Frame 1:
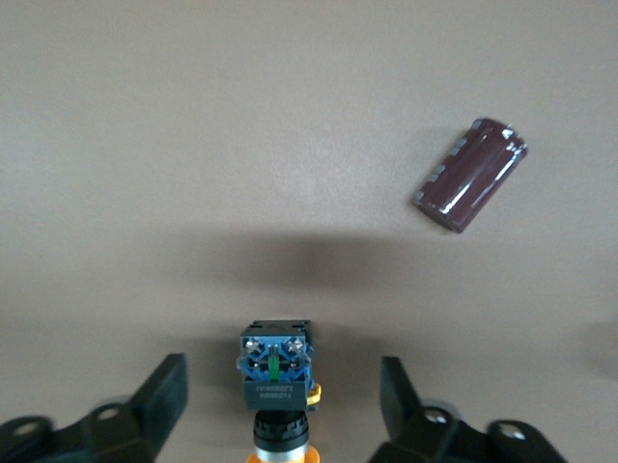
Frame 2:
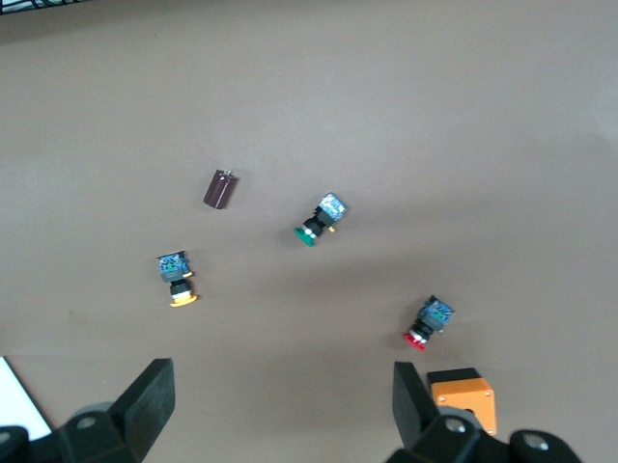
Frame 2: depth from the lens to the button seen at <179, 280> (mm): 561
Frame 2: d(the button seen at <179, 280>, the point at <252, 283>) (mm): 109
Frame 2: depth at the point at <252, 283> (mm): 575
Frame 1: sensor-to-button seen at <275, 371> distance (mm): 185
